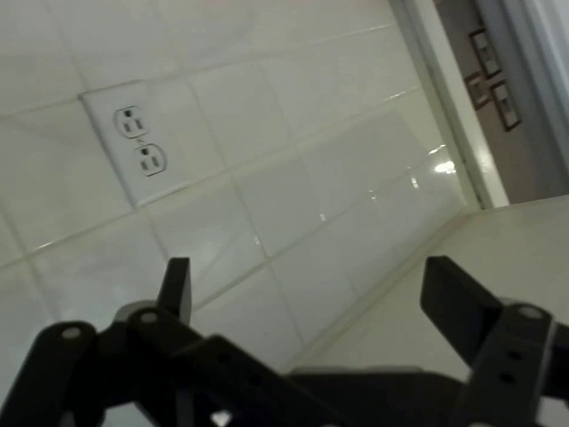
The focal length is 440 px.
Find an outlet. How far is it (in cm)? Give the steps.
Pixel: (147, 165)
Edges: (110, 87), (164, 196)
Size in pixels = √((164 − 110)² + (196 − 87)²) = 122 px
Physical size ≈ 12.1 cm
Distance from the camera = focal length × physical size ÷ size in pixels = 440 × 12.1 ÷ 122 = 43.6 cm
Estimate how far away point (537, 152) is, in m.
1.573
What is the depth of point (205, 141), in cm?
49.4
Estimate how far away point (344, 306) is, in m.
0.587
